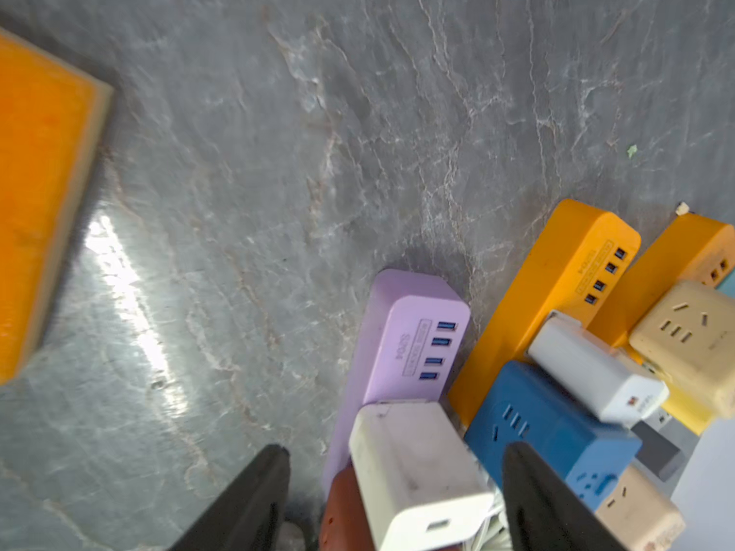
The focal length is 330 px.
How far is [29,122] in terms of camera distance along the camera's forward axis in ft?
0.36

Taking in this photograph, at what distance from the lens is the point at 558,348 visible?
0.594 feet

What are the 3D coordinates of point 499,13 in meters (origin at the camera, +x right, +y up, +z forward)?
(0.063, 0.116, 0.151)

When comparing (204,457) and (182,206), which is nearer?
(182,206)

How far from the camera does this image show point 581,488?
158mm

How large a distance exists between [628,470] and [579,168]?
237 mm

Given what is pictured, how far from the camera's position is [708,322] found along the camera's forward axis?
18.9cm

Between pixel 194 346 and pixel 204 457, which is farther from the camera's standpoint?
pixel 204 457

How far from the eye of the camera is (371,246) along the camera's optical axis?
179mm

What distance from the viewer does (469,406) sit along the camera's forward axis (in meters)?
0.22

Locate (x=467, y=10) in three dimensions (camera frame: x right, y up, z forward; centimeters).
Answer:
(4.6, 11.3, 14.7)

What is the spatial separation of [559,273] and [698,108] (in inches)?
6.05

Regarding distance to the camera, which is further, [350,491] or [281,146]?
[350,491]

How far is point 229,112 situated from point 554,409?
202 millimetres

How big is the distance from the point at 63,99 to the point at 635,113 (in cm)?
28.0

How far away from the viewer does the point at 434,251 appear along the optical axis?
0.19m

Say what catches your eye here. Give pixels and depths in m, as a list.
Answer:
- blue cube socket (540,433): 0.165 m
- orange power strip (550,291): 0.187 m
- purple power strip (404,342): 0.171 m
- red-brown cube socket (348,524): 0.173 m
- white charger plug (416,481): 0.145 m

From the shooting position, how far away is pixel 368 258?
0.18 m
